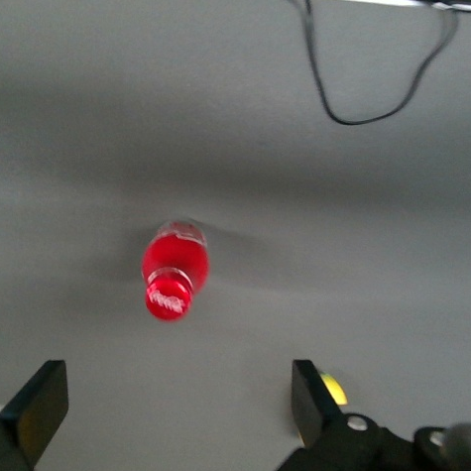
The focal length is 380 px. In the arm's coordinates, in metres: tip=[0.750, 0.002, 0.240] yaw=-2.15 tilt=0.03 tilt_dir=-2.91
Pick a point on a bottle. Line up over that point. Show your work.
Bottle: pixel (176, 265)
Where the gripper would land: (180, 310)
Offset right in the image ≈ -0.003 m
Offset up in the image ≈ 0.019 m
Image right, in the arm's axes = (cos(yaw), sin(yaw)) = (cos(-2.15), sin(-2.15)) = (-0.547, -0.837)
Image up, in the arm's axes = (-sin(yaw), cos(yaw)) = (0.837, -0.547)
Move = offset right × image right + offset up × image up = -0.003 × (-0.547, -0.837) + 0.019 × (0.837, -0.547) = (0.018, -0.008) m
New position = tip + move = (0.750, 0.002) + (0.018, -0.008) = (0.768, -0.006) m
Distance to move = √(0.018² + (-0.008)²) = 0.01970 m
Lined up before moving (within 0.02 m)? 0.01970 < 0.02, so yes
